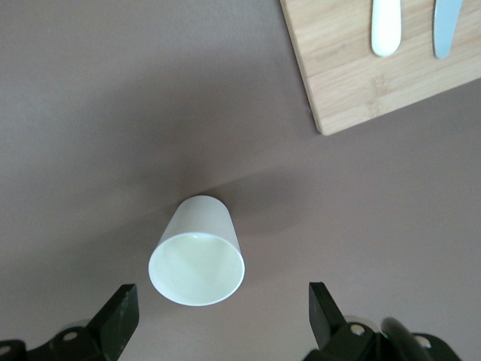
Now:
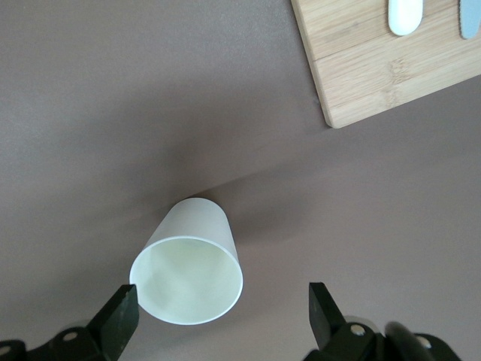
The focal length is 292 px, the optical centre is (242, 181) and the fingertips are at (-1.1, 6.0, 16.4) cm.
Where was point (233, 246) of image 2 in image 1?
[235, 239]
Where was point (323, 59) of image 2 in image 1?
[314, 75]
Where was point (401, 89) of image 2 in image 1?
[383, 101]
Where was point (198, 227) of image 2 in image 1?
[205, 223]
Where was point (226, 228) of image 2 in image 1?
[229, 223]
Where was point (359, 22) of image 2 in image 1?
[346, 44]
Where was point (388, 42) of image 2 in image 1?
[372, 61]
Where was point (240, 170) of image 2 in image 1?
[240, 170]
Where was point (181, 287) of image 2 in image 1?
[191, 275]
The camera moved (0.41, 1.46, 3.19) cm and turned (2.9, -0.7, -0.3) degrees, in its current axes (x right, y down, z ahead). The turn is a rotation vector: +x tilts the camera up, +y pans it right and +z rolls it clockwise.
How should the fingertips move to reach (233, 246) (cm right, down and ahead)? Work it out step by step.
Same point in image 1: (235, 239)
Lens distortion: small
With the camera's turn undone = (235, 239) rotated by (-2.9, 0.7, 0.3) degrees = (238, 254)
Parallax in y = 254 − 246 = 8 px, too small to triangulate
Depth ≈ 21.3 cm
Right of the camera = (x − centre x) × depth / focal length = (233 − 242) × 21.3 / 292 = -0.7 cm
Down from the camera = (y − centre y) × depth / focal length = (246 − 181) × 21.3 / 292 = 4.7 cm
From the fingertips = (right, down, depth) − fingertips = (-0.7, 4.7, 21.3) − (-1.1, 6.0, 16.4) = (0.4, -1.3, 4.9) cm
Between the fingers? no
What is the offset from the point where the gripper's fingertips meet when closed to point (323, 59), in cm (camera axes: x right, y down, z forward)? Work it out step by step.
Same point in image 1: (314, 75)
Lens distortion: small
With the camera's turn undone = (314, 75) rotated by (-2.9, 0.7, 0.3) degrees = (317, 92)
Parallax in y = 92 − 59 = 33 px
Pixels from centre = 92 − 181 = -89 px
Depth = (focal length × move down − pixels from centre × move ahead) / parallax = (292 × 1.46 − (-89) × 3.19) / 33 = (426.32 − (-283.91)) / 33 = 710.23 / 33 = 21.5 cm
Right of the camera ≈ 6.1 cm
Down from the camera ≈ -9.1 cm
From the fingertips = (right, down, depth) − fingertips = (6.1, -9.1, 21.5) − (-1.1, 6.0, 16.4) = (7.2, -15.1, 5.1) cm
Between the fingers? no
